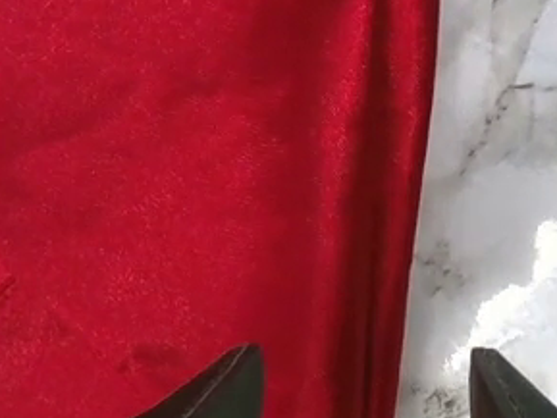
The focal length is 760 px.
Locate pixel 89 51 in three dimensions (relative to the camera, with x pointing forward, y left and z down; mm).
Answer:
(211, 48, -41)

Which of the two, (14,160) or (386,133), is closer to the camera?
(386,133)

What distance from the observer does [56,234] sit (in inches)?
8.82

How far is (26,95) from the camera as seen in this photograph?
218 mm

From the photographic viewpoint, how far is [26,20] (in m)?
0.213

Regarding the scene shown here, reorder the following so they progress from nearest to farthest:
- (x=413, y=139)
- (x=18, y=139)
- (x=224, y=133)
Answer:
(x=413, y=139)
(x=224, y=133)
(x=18, y=139)

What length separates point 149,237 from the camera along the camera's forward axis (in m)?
0.216

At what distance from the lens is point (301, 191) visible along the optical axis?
0.629ft

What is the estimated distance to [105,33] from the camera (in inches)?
8.22

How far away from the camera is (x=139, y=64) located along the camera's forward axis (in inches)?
8.19

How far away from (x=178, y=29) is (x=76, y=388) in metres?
0.110

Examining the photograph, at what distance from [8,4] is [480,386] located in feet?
0.523

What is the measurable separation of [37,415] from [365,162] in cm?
13.2

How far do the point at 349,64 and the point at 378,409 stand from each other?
90 mm

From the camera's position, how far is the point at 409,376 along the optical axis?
0.703 ft

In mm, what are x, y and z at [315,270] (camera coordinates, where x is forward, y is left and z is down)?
(193, -10, 16)

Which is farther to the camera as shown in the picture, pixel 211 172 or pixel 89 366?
pixel 89 366
